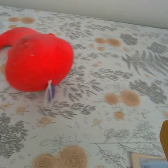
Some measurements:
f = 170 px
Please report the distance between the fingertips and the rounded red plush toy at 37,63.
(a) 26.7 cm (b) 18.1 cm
(b) 18.1 cm
